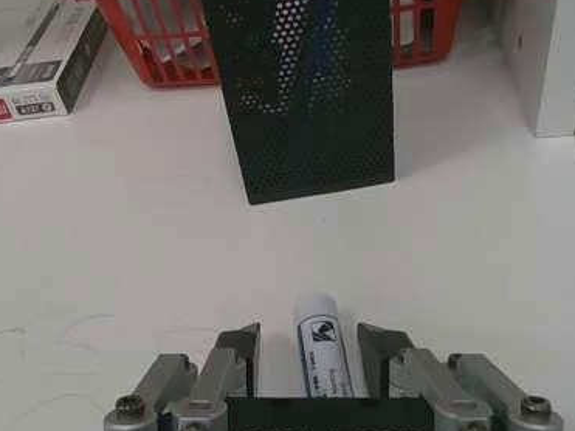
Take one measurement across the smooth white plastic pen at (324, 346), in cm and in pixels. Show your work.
Real span ≈ 1.6 cm
Opposite edges: (300, 350), (344, 344)
Span in the image = √((344 - 300)² + (350 - 344)²) = 44 px
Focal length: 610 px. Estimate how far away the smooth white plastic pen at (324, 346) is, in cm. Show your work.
Distance = focal length × real span / span in the image = 610 × 1.6 / 44 = 22.2 cm
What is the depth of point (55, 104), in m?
0.378
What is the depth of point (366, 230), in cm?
27.2
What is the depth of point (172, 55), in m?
0.360
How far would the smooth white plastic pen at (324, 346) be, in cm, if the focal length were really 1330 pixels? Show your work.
Distance = focal length × real span / span in the image = 1330 × 1.6 / 44 = 48.4 cm
